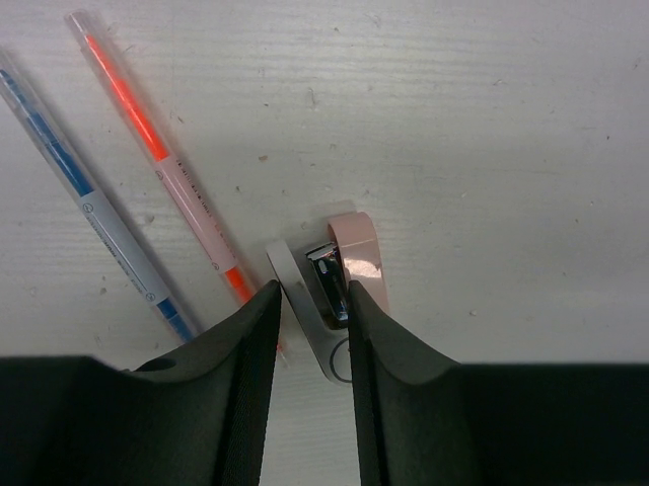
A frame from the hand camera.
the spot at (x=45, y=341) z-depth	157mm
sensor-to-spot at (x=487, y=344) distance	194mm
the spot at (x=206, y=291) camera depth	163mm
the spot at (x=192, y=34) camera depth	137mm
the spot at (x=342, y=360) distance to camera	153mm
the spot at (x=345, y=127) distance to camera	154mm
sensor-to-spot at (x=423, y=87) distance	155mm
